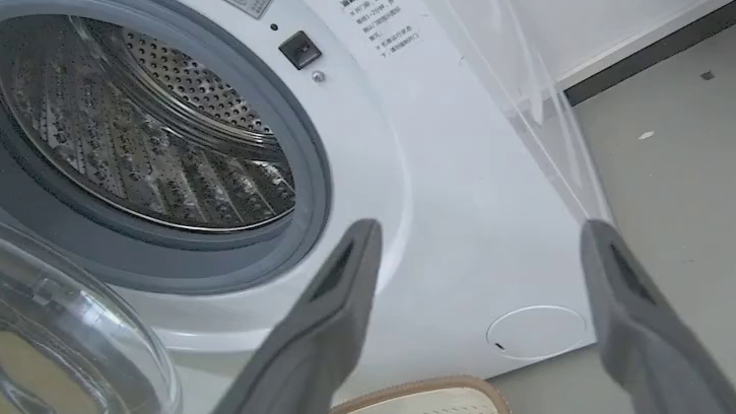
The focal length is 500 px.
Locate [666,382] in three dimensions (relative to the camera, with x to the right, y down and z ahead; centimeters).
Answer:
(4.4, 2.6, 6.7)

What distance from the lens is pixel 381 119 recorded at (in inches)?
15.67

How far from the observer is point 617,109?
82.8cm

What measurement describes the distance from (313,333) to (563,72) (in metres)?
0.898

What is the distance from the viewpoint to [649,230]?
0.628m

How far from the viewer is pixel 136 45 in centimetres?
82.5

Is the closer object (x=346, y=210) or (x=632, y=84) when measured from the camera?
(x=346, y=210)

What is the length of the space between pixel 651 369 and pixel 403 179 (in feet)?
1.206

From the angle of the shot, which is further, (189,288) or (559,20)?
(559,20)

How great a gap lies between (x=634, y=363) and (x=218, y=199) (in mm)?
785

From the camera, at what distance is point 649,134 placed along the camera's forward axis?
738 mm

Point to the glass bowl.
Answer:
[26,321]

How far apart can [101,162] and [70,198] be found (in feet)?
0.505

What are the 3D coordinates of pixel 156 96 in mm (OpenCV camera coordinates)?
(-328, -176, 870)

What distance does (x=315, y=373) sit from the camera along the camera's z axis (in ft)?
0.265

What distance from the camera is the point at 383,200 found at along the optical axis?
457 millimetres

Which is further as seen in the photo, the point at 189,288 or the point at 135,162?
the point at 135,162

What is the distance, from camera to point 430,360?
603 millimetres
